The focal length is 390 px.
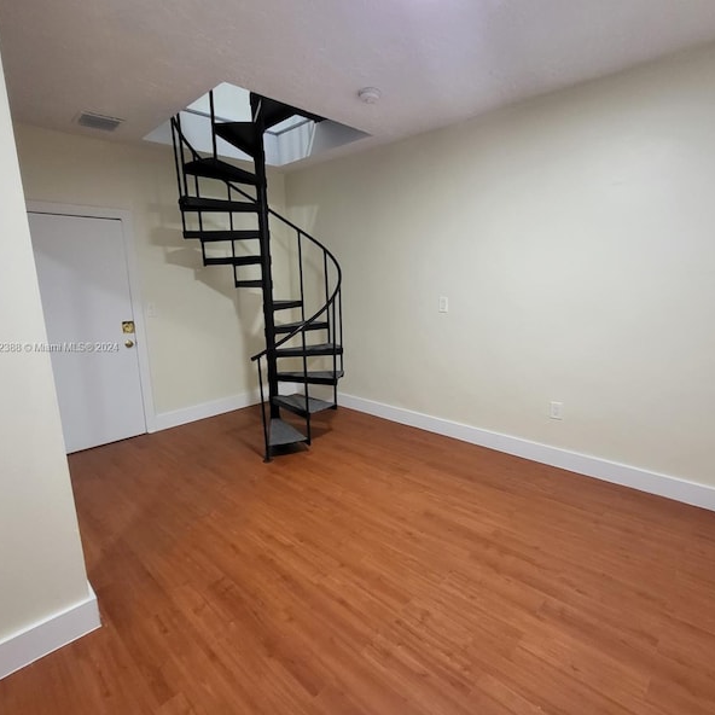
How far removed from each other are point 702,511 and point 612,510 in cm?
50

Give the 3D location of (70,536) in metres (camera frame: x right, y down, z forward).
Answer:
(-1.13, 0.70, 1.55)

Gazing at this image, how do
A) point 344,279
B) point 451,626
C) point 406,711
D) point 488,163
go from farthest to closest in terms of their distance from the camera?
point 344,279
point 488,163
point 451,626
point 406,711

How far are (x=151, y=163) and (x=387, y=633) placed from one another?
387 cm

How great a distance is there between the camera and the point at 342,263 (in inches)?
159

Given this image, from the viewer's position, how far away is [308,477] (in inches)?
112

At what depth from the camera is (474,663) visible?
1484 millimetres

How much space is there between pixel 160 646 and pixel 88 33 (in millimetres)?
2669

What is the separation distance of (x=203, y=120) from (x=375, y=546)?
12.1 feet

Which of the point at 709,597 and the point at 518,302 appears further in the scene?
the point at 518,302

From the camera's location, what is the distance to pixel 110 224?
327 centimetres

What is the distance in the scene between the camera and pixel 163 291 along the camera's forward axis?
3.64 m

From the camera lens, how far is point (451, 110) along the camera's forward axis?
9.04ft

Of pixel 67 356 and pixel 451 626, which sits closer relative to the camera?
pixel 451 626

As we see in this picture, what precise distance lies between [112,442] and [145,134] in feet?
8.51

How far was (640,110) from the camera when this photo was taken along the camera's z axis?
2278 millimetres

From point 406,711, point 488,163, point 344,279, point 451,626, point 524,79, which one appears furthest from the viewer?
point 344,279

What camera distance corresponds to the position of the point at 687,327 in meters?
2.31

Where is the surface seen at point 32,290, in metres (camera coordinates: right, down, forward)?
(-1.14, -0.24, 1.36)

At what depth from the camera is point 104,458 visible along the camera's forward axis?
3220 mm

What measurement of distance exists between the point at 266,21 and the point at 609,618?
2946 millimetres

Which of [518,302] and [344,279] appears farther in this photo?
[344,279]

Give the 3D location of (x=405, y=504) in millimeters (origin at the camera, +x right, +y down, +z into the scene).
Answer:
(298, 920, 2514)
